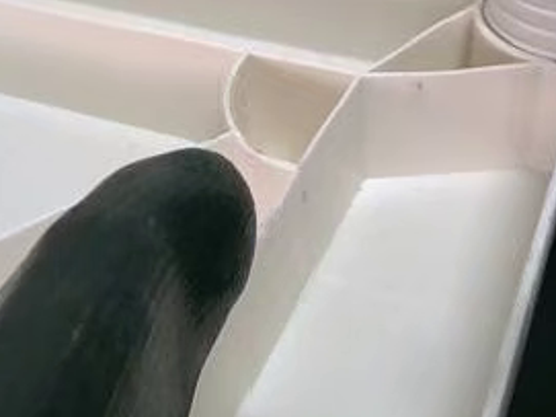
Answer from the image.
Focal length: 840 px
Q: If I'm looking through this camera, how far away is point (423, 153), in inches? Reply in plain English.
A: The estimated depth of point (423, 153) from the camera is 9 inches.
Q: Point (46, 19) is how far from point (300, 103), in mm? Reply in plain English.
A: In the real scene, point (300, 103) and point (46, 19) are separated by 77 millimeters, point to point.
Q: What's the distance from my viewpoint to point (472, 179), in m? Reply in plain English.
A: The range from the camera to point (472, 179) is 0.22 meters.
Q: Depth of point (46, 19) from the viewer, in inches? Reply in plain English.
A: Point (46, 19) appears at a camera distance of 9 inches.
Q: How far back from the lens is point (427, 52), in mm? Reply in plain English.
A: The camera is separated from point (427, 52) by 224 millimeters.
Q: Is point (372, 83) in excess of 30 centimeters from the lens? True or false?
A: False
